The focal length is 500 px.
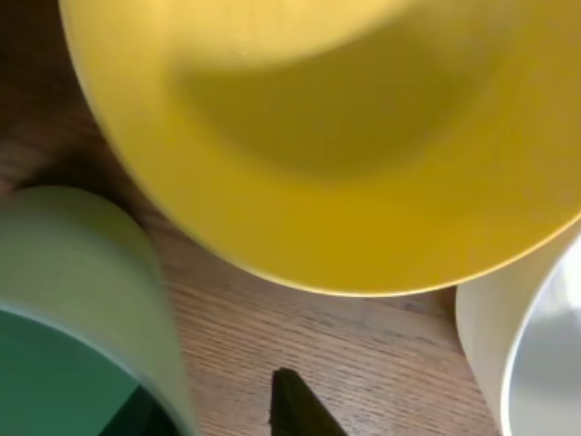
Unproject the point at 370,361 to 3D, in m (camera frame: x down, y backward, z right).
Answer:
(0.048, -0.174, 0.026)

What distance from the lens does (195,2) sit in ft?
0.406

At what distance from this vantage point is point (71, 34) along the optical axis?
0.255 ft

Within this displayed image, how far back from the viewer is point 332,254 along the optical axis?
0.384ft

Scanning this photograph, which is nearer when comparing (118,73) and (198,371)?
(118,73)

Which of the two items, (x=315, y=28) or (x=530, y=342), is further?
(x=530, y=342)

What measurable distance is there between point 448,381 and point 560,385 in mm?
37

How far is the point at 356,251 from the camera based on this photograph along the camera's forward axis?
0.120 m

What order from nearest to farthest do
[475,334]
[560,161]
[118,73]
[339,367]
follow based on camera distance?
[118,73], [560,161], [475,334], [339,367]

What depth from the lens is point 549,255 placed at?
0.116 meters

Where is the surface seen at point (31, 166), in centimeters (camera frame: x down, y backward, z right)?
(-1.4, -13.2, -7.2)

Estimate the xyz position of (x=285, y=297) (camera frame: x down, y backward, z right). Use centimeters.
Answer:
(2.5, -16.0, -0.2)

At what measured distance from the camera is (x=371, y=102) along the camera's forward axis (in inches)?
5.58

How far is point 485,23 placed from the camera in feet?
0.452

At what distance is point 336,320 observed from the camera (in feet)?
0.546

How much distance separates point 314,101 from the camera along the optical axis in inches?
5.46

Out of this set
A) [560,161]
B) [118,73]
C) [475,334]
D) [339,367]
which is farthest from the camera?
[339,367]

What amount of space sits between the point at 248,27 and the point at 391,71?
4.1 centimetres

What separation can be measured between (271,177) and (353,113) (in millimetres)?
29

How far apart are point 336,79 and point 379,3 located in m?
0.022

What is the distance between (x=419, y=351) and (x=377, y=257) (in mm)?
73

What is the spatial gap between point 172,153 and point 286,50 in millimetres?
46

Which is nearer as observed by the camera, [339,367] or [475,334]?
[475,334]
